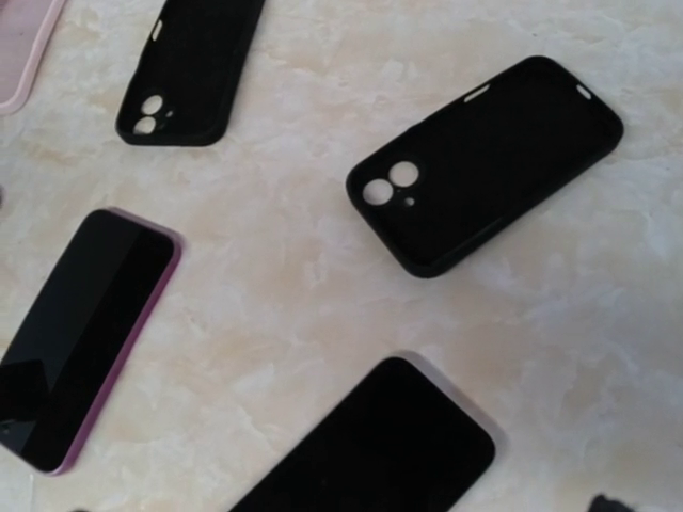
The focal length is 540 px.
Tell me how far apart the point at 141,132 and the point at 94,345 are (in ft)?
0.47

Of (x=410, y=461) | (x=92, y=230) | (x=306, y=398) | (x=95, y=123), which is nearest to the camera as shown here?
(x=410, y=461)

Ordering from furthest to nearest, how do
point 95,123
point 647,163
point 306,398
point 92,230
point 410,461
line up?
point 95,123, point 92,230, point 647,163, point 306,398, point 410,461

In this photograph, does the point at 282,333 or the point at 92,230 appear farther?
the point at 92,230

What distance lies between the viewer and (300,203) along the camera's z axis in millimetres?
302

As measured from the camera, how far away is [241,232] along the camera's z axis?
0.30m

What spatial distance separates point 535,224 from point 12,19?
46.4cm

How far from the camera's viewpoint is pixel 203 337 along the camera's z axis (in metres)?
0.28

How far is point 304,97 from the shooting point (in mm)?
331

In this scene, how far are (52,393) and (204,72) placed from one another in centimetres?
22.1

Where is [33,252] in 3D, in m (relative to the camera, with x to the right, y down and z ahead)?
(-0.192, -0.003, 0.319)

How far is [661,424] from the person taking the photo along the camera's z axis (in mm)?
227

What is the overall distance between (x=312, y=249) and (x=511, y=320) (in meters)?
0.11

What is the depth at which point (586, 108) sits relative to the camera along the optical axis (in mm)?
289

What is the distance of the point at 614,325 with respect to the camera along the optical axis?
0.816 ft

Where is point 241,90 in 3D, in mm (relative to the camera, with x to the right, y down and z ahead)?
(-61, -108, 342)

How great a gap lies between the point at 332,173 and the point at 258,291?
7.9cm

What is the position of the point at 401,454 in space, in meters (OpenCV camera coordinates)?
(0.029, 0.089, 0.235)

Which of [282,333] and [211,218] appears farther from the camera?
[211,218]

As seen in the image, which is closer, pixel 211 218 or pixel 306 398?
pixel 306 398

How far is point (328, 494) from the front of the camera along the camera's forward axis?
0.23m

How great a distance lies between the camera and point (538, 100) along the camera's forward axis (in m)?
0.30

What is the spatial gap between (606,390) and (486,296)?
0.244 feet
